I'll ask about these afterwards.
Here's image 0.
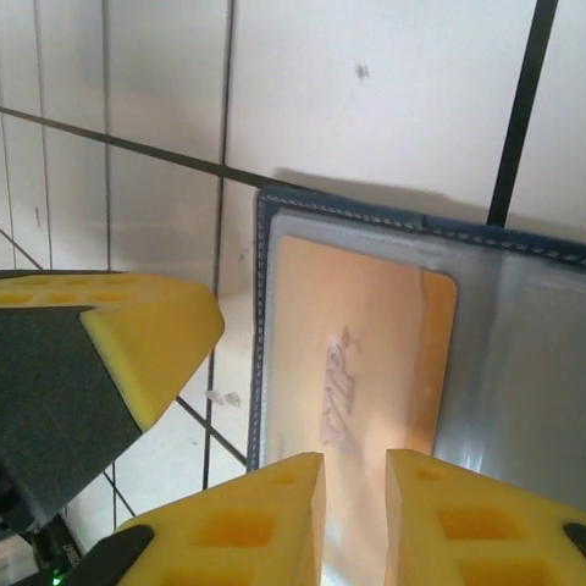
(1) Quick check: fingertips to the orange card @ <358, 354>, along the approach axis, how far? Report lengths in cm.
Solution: 3.1 cm
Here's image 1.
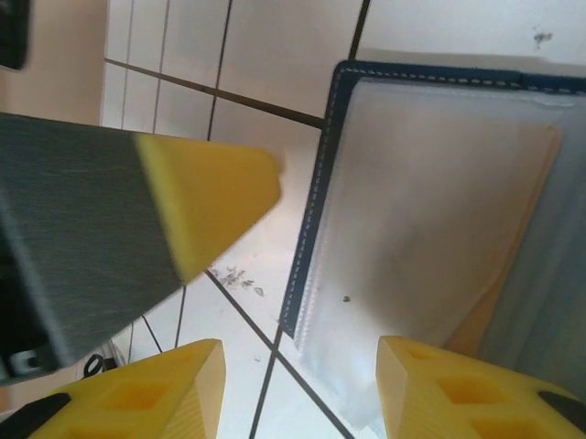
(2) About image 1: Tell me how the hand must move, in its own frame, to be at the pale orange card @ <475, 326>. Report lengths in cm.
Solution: right by 4.0 cm, up by 1.4 cm, back by 0.4 cm
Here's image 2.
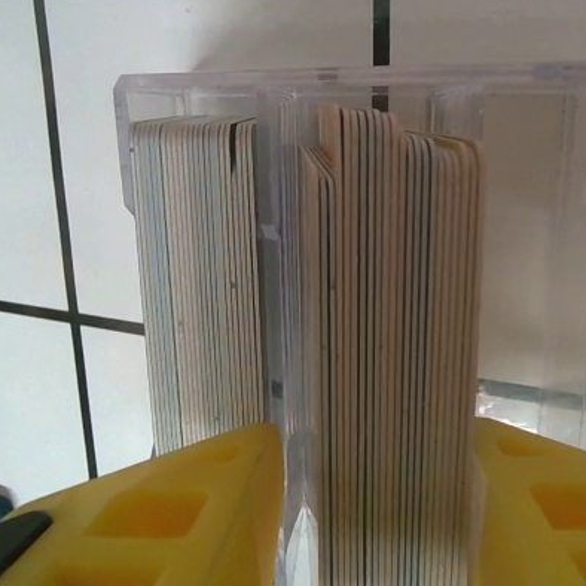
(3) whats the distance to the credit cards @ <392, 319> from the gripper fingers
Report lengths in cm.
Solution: 2.5 cm
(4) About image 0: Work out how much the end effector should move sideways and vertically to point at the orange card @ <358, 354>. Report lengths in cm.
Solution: right by 0.1 cm, up by 0.8 cm
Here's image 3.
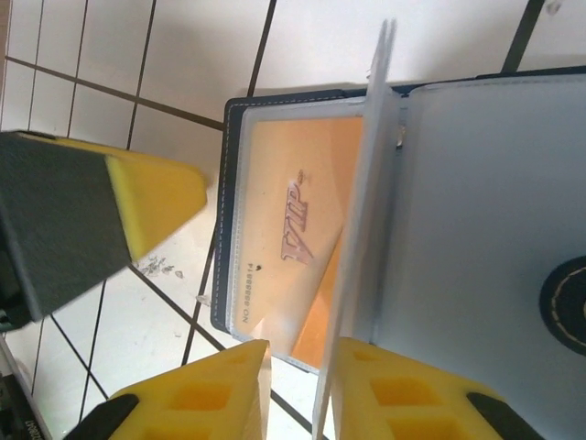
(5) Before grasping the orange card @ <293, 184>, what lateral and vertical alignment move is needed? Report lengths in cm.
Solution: left by 0.2 cm, up by 2.6 cm
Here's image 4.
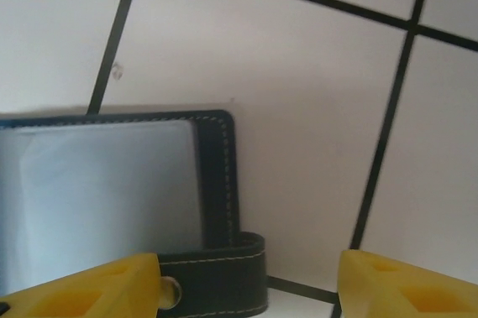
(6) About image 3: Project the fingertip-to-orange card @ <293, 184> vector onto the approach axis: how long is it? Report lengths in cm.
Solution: 5.8 cm
